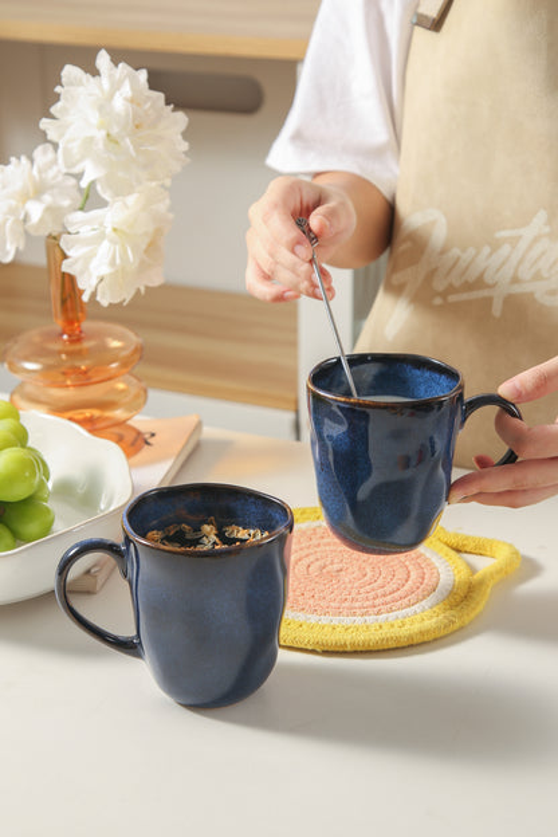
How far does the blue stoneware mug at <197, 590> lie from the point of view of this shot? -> roughly 779 mm
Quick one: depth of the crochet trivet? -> roughly 934 mm
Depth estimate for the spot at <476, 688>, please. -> roughly 854 mm
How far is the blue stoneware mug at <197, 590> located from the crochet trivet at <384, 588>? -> roughly 187 mm
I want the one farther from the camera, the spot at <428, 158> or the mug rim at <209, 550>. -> the spot at <428, 158>
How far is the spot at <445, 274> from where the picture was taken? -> roughly 1228 mm
